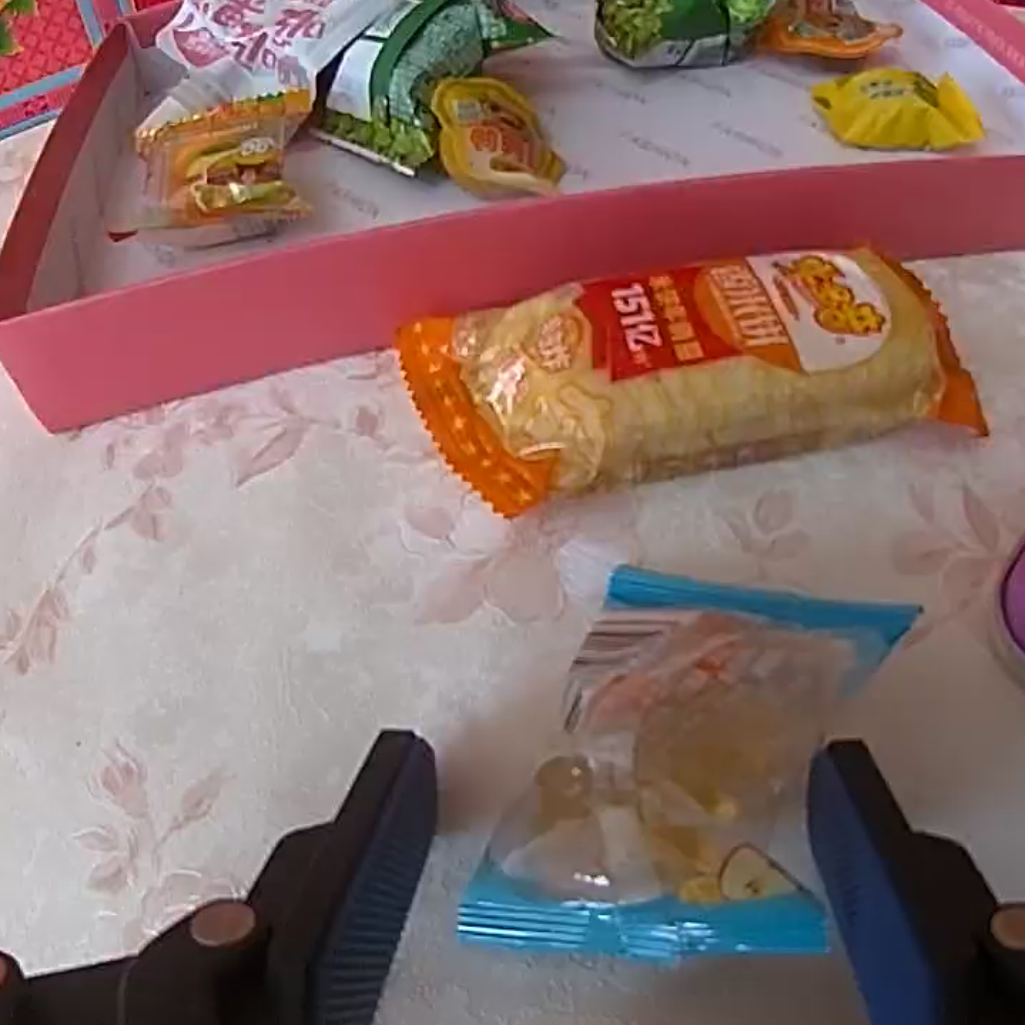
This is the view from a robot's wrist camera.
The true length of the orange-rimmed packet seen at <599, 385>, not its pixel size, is 3.9in.
